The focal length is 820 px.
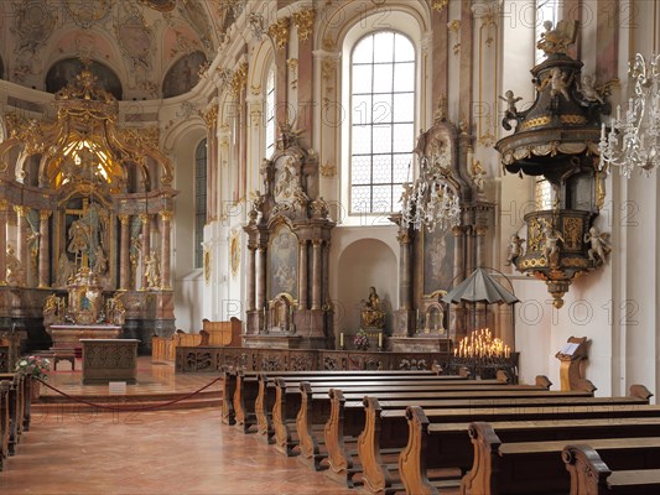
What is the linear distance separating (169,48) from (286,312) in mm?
13525

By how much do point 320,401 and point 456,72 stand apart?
1053 cm

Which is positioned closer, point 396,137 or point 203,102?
point 396,137

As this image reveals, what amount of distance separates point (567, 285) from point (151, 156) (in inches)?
724

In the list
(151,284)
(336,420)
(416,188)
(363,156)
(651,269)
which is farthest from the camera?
(151,284)

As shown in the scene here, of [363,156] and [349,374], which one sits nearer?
[349,374]

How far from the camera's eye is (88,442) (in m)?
10.6

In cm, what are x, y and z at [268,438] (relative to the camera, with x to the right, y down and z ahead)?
(-78, 242, 1033)

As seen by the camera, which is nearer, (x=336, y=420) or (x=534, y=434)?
(x=534, y=434)

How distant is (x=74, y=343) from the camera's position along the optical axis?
78.5ft

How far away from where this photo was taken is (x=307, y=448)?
9.02 metres

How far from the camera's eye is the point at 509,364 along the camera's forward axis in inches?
567

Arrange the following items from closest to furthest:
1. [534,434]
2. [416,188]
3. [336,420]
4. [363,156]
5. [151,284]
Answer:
[534,434] → [336,420] → [416,188] → [363,156] → [151,284]

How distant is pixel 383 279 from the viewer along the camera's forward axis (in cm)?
1973

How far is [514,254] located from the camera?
40.6 ft

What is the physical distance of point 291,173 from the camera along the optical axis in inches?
783

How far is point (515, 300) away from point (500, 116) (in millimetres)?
4751

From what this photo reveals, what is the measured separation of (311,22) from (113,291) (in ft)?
41.5

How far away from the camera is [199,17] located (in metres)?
27.4

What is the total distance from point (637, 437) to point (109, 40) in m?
26.7

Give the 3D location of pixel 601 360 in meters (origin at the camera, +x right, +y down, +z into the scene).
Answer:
(3.96, 1.65, 11.84)

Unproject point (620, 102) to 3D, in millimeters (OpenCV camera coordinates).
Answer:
(4232, -2116, 11793)

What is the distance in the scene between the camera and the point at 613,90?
11834 mm
